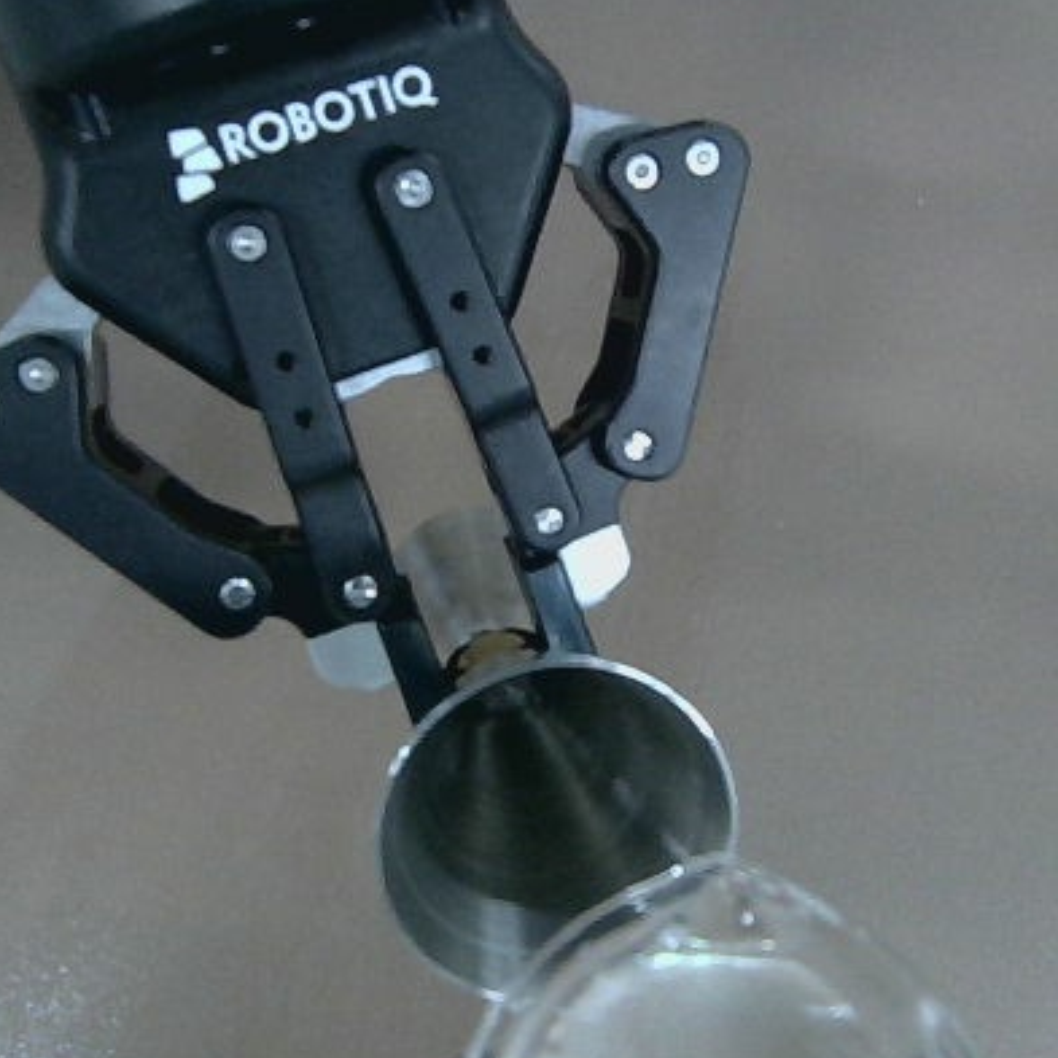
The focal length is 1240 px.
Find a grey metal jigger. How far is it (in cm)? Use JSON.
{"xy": [563, 776], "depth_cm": 17.5}
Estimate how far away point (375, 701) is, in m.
0.352
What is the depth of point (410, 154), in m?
0.173
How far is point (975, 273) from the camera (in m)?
0.395
